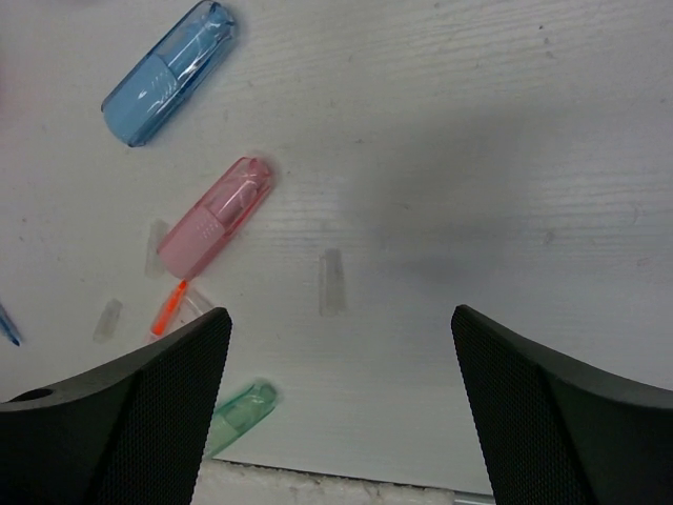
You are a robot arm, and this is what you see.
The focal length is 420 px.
how far forward must the claw go to be level with the blue pen at (7, 325)
Estimated 7.4 centimeters.
Measure the sideways offset of the blue pen at (7, 325) from the jaws.
Should be 24.9 centimeters to the left.
